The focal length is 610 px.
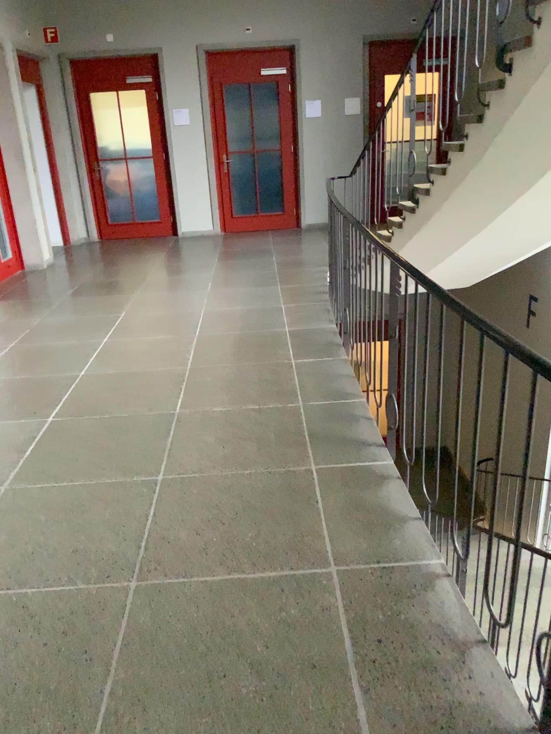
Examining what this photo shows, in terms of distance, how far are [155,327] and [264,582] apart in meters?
3.05

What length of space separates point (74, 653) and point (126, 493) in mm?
853

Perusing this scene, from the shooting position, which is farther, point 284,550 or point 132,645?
point 284,550

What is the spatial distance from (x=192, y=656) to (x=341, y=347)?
103 inches

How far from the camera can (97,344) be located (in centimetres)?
447

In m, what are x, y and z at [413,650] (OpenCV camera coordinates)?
(0.40, 0.85, 1.76)

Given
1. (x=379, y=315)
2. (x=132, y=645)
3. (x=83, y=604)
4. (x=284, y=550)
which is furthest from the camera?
(x=379, y=315)

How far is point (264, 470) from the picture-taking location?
2746 millimetres

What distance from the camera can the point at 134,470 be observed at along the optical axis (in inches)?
110

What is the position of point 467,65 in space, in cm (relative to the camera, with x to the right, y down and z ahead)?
(109, -165, 341)

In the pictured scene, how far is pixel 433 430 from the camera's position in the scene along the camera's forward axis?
7.27 ft

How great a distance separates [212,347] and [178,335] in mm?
407

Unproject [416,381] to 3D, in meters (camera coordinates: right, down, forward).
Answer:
(0.55, 0.09, 2.37)

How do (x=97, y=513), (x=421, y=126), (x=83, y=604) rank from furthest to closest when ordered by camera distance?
1. (x=421, y=126)
2. (x=97, y=513)
3. (x=83, y=604)

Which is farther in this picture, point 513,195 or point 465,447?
point 513,195

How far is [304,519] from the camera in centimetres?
239

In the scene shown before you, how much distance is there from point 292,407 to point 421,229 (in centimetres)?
212

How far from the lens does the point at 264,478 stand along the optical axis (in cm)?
268

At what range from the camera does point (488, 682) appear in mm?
1646

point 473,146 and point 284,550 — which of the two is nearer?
point 284,550

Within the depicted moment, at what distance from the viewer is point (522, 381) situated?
4.97ft

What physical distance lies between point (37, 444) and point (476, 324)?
2.28 m

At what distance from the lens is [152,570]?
2.14 meters
